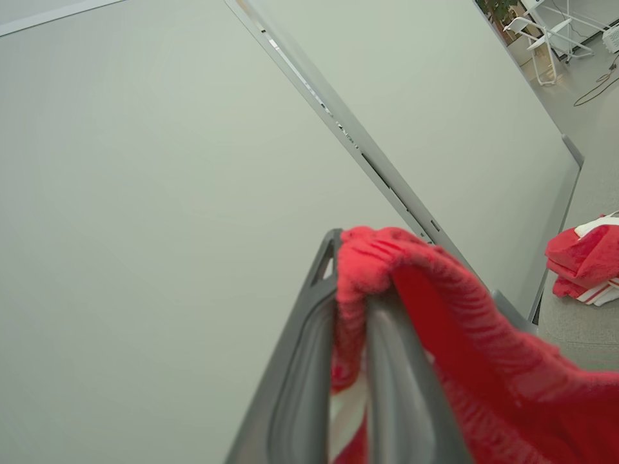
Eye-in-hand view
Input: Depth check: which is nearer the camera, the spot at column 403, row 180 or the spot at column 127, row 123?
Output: the spot at column 127, row 123
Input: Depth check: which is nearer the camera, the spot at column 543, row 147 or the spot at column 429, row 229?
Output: the spot at column 429, row 229
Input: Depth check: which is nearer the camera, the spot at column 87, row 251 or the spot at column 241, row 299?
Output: the spot at column 87, row 251
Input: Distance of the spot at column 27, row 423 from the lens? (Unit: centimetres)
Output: 37.7 centimetres
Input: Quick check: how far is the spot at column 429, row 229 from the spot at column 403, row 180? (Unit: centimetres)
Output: 14.1 centimetres
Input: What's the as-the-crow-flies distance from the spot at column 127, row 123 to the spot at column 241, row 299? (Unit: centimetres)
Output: 32.8 centimetres
